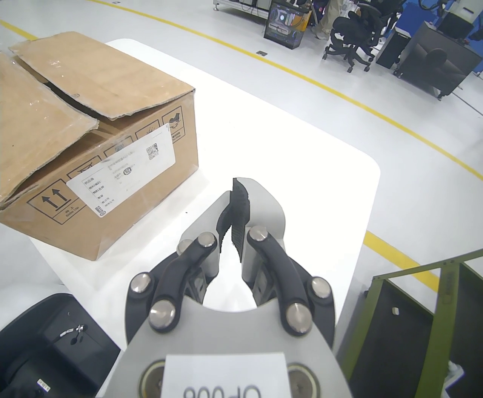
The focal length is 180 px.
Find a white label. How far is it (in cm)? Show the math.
Position in the image: (104, 185)
Edge pixels: (82, 200), (172, 144)
Size in the image = sqrt((172 - 82)^2 + (200 - 144)^2) = 106 px
Actual size: about 12.6 cm
Distance from the camera = focal length * actual size / size in the image = 180 * 12.6 / 106 = 21.4 cm
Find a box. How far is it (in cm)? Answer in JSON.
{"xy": [98, 132], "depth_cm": 17.8}
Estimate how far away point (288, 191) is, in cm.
36.9
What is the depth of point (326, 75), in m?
2.059
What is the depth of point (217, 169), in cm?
37.6
